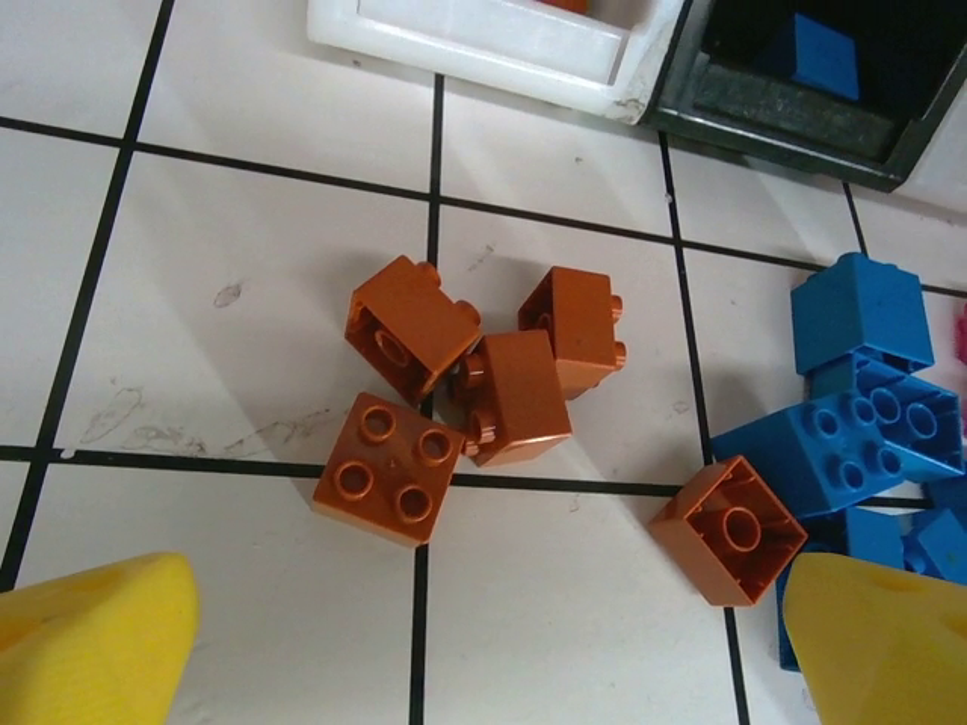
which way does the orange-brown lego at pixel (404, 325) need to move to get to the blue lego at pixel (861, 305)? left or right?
right
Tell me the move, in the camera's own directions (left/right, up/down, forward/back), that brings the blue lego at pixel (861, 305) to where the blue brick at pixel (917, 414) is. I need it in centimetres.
right 2.4, down 3.9, forward 0.5
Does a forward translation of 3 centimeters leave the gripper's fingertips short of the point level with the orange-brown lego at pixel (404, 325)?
Yes.
